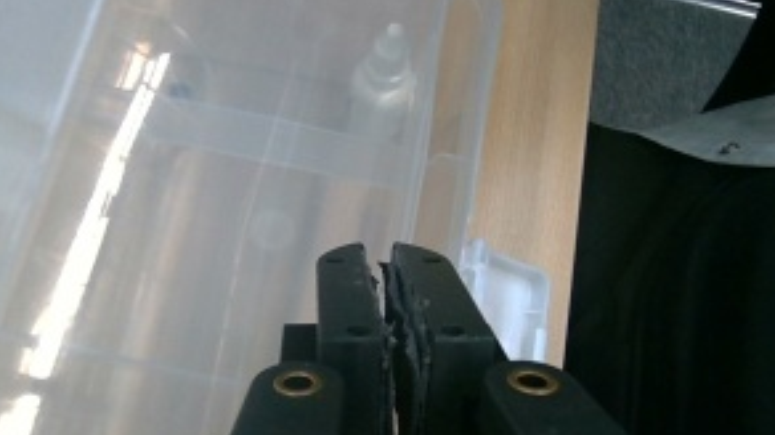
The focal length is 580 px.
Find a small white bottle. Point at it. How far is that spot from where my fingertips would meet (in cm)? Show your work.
Where the fingertips would meet: at (386, 340), depth ≈ 11.4 cm
Small white bottle: at (380, 86), depth ≈ 33.8 cm
Ahead = object depth − fingertip depth = 33.8 − 11.4 = 22.4 cm
Right of the fingertips ≈ 1.6 cm
Down from the fingertips ≈ -13.5 cm
Distance = √(ahead² + right² + down²) = √(22.4² + 1.6² + (-13.5)²) = 26.2 cm
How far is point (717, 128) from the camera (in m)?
0.390
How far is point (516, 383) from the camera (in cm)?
7.7
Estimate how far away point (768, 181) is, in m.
0.322
